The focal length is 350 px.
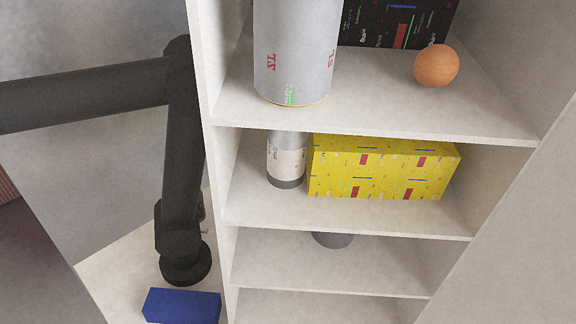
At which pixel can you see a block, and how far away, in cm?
(181, 306), 69.3 cm

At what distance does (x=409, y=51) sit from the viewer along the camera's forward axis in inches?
16.72

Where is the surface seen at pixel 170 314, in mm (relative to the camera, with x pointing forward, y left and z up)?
(686, 234, -303)

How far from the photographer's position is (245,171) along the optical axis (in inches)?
17.77

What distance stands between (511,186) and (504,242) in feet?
0.225

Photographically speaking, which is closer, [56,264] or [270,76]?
[270,76]

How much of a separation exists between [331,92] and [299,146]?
0.257 feet

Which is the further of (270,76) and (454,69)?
(454,69)

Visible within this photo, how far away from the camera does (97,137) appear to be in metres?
0.884

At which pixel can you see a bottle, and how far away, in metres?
(286, 157), 0.397 metres

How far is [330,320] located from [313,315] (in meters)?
0.030

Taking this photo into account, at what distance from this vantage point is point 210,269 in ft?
2.679

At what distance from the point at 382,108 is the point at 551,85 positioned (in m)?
0.139

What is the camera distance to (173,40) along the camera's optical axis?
1.691 ft

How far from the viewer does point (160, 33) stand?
86.3 cm

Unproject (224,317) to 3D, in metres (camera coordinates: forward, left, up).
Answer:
(0.735, 0.136, -0.330)

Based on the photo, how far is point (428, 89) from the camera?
1.167 ft

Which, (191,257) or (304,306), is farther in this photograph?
(191,257)

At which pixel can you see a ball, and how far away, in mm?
(436, 65), 329 mm

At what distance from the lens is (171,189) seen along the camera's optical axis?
2.016ft
